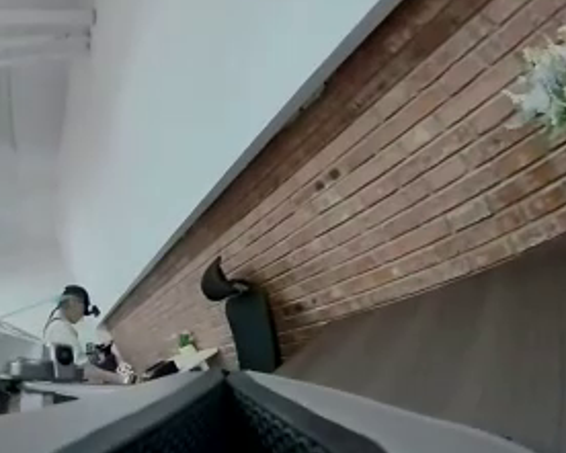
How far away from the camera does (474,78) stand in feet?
2.085

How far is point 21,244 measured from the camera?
3500 millimetres

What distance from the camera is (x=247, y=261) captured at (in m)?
1.351

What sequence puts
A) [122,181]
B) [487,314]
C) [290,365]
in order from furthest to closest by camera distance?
1. [122,181]
2. [290,365]
3. [487,314]

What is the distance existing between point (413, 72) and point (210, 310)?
58.45 inches

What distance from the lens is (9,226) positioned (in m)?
3.117

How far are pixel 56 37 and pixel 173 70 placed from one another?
97.2cm

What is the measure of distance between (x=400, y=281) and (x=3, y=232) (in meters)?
4.578

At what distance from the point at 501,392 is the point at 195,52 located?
1202mm

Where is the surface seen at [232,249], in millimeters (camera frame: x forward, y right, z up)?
(1388, -224, -102)

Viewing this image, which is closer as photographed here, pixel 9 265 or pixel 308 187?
pixel 308 187

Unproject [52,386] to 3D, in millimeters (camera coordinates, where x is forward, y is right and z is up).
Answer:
(175, -164, -120)

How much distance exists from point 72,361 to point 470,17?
924mm

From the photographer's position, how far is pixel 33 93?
1833 millimetres

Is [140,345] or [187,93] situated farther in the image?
[140,345]

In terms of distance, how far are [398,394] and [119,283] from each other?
2397 millimetres

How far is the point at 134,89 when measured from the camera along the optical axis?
4.301ft

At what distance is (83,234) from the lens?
2748 millimetres

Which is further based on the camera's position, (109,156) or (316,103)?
(109,156)

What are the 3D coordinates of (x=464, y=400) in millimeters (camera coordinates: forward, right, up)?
(383, 258, -239)

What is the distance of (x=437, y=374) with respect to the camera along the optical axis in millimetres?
482

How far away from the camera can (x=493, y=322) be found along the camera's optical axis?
0.516m

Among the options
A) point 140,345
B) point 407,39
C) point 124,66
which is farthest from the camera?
point 140,345
